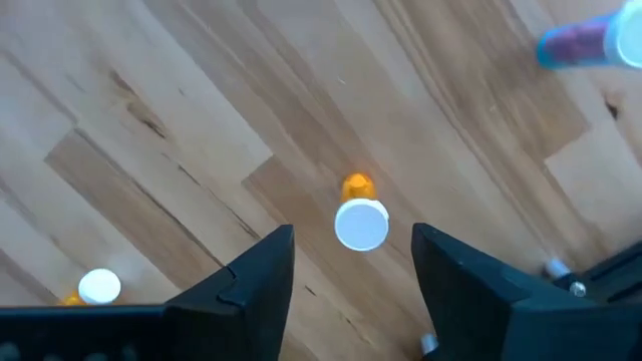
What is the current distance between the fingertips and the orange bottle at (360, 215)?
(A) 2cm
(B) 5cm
B
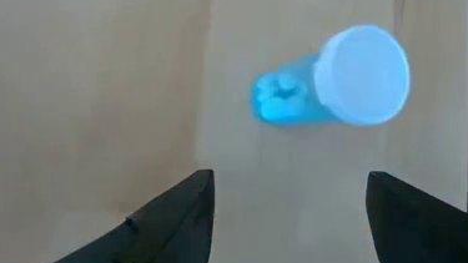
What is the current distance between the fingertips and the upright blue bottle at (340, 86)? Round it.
3cm.
